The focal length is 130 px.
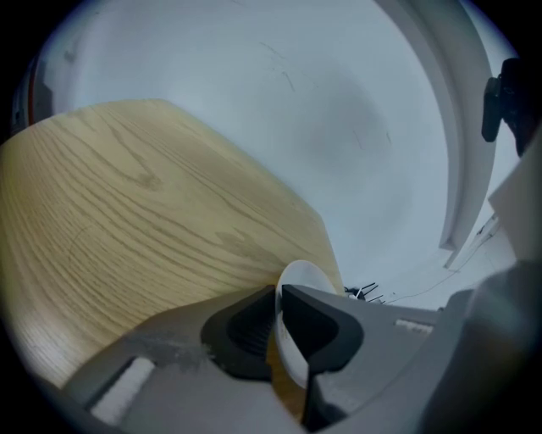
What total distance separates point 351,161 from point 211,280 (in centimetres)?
40.2

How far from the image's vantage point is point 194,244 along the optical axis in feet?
0.335

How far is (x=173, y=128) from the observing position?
6.45 inches

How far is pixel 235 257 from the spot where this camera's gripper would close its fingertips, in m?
0.049

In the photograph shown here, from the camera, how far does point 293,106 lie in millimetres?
231

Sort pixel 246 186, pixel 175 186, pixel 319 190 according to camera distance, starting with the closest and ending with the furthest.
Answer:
1. pixel 175 186
2. pixel 246 186
3. pixel 319 190

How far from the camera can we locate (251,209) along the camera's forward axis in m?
0.185

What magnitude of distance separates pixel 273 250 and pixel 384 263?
0.859 metres

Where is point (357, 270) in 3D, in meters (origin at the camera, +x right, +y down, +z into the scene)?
(0.515, 0.321, 0.656)

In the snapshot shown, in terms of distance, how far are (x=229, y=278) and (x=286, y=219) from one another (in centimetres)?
15.9

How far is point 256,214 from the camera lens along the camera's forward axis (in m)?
0.187

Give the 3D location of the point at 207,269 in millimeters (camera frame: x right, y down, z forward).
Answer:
(-55, 44, 98)

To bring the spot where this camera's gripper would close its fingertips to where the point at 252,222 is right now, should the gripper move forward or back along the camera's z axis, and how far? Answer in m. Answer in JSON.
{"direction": "forward", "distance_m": 0.063}

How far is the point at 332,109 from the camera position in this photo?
0.227 meters

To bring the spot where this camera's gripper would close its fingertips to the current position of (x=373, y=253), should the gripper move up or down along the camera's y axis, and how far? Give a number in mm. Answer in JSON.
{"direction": "down", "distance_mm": 132}

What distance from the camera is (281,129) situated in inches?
10.55

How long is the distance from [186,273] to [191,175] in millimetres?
118

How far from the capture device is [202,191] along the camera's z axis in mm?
142

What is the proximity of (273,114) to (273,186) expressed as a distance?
17.2cm

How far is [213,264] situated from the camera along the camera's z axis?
0.341ft

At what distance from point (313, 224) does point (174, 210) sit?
30.0 centimetres

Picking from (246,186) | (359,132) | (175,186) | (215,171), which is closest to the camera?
(175,186)

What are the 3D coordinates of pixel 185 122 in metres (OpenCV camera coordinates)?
(-0.182, -0.199, 0.198)

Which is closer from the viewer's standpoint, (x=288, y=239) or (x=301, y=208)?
(x=288, y=239)

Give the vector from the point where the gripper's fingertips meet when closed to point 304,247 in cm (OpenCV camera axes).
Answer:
(5.1, 0.0, 11.7)

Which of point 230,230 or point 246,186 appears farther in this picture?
point 246,186

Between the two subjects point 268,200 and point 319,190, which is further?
point 319,190
